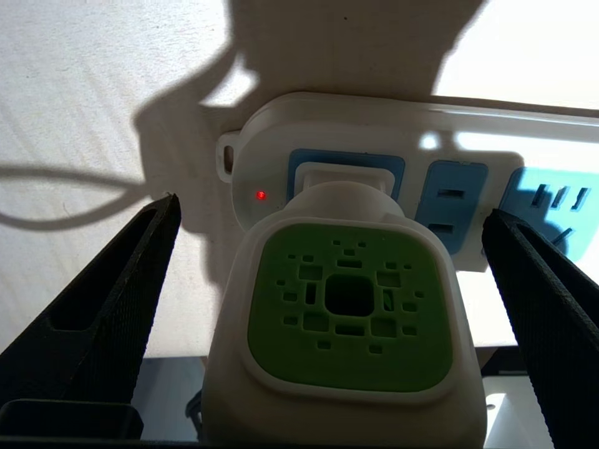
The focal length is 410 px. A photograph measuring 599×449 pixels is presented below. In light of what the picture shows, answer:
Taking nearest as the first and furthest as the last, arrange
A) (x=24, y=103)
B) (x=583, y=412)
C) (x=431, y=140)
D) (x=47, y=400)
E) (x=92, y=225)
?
1. (x=47, y=400)
2. (x=583, y=412)
3. (x=431, y=140)
4. (x=24, y=103)
5. (x=92, y=225)

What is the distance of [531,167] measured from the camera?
0.133 m

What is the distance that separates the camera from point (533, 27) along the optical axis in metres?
0.134

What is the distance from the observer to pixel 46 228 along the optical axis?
0.625ft

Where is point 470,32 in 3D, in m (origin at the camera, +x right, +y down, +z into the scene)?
(0.057, -0.064, 0.135)

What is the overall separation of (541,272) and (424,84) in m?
0.077

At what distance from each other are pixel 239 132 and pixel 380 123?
0.178ft

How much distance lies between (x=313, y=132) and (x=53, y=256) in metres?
0.151

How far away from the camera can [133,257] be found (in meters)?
0.105

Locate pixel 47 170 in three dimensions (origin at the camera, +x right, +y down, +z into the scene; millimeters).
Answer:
(-107, -23, 171)

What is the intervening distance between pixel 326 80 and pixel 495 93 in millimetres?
61

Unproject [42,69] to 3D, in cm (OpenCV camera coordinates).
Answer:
(-9.3, -5.6, 14.6)

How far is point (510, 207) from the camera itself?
141mm

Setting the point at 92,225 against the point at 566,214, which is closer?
the point at 566,214

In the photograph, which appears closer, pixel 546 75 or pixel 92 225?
pixel 546 75

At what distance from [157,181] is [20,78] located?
6.0 centimetres

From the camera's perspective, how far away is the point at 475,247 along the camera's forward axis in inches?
6.08

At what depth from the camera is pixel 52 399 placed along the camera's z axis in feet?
0.227

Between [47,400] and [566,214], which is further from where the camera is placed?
[566,214]

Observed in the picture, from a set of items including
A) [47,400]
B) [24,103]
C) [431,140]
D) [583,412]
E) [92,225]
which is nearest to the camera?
[47,400]

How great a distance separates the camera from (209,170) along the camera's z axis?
169mm

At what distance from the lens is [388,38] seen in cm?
13.7

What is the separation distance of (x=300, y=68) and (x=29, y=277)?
0.581 feet
